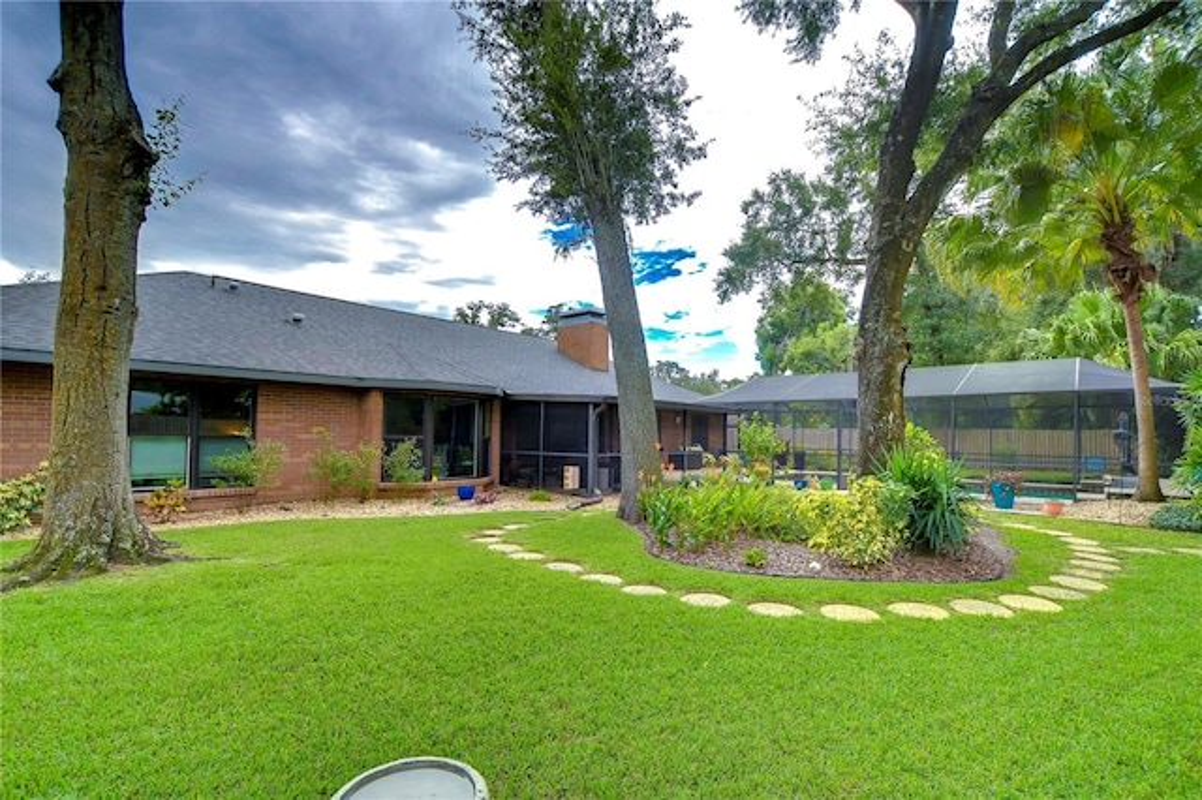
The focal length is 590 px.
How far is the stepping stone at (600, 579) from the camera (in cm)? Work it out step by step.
Edges: (580, 575), (622, 582)
Physical size ≈ 39.4 cm
Size in the image = √((622 - 580)² + (582 - 575)²) = 43 px
Distance = focal length · physical size / size in the image = 590 · 39.4 / 43 = 540.6 cm
